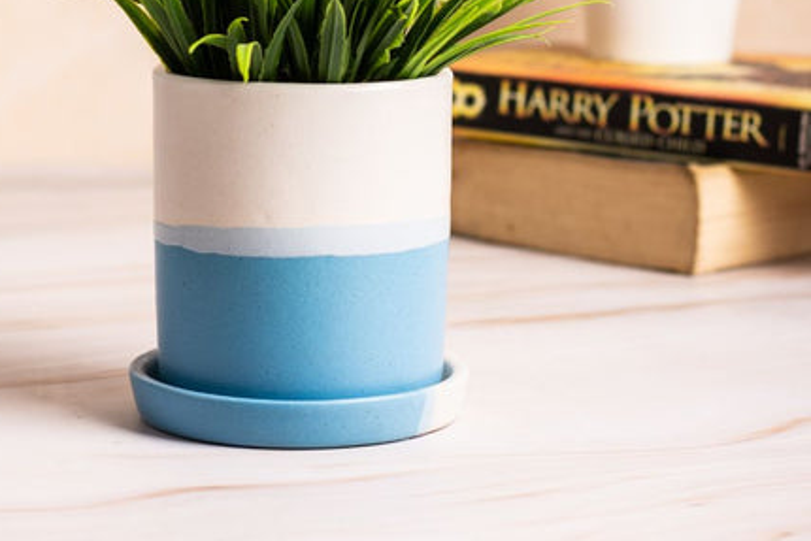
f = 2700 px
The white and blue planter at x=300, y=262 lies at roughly 87 centimeters from the camera.
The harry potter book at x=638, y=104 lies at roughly 124 centimeters from the camera.
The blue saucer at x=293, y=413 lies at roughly 87 centimeters from the camera.
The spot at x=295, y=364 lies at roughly 87 centimeters from the camera.
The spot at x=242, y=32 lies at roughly 86 centimeters from the camera.
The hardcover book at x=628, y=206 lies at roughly 122 centimeters from the camera.
